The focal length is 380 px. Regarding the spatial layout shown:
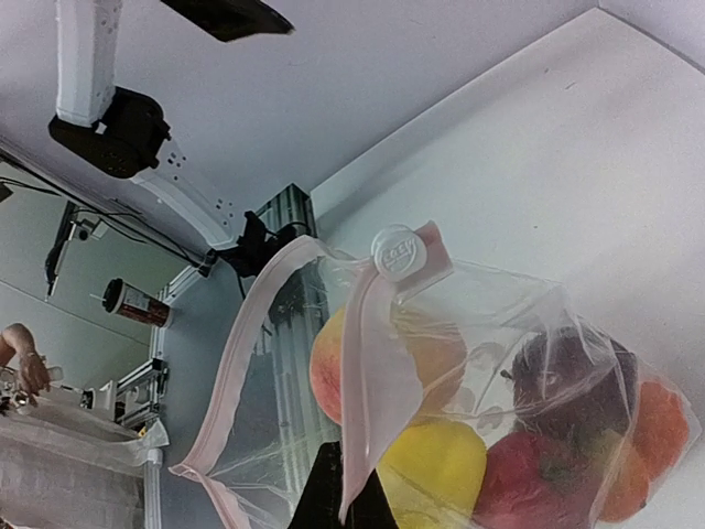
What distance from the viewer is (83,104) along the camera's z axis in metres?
0.310

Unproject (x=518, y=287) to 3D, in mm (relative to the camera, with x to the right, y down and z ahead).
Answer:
(201, 25, 409)

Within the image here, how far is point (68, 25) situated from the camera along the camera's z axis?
23.2 cm

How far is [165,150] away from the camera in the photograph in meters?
0.426

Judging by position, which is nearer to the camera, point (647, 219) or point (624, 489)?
point (624, 489)

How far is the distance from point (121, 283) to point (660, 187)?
1.043m

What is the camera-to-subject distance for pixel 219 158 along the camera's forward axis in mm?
697

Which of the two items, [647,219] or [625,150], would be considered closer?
[647,219]

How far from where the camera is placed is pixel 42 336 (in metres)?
1.609

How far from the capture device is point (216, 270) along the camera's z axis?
866 millimetres

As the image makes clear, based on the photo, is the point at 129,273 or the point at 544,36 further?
the point at 129,273

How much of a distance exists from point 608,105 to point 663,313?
1.019 ft

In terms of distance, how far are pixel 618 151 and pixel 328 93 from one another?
0.477 m

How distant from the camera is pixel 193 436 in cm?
66.6

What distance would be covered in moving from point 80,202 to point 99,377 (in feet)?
5.875

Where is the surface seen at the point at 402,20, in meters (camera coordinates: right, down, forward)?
(0.095, -0.402, 0.530)

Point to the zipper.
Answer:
(237, 365)

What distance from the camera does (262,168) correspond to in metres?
0.733

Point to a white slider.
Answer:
[399, 251]
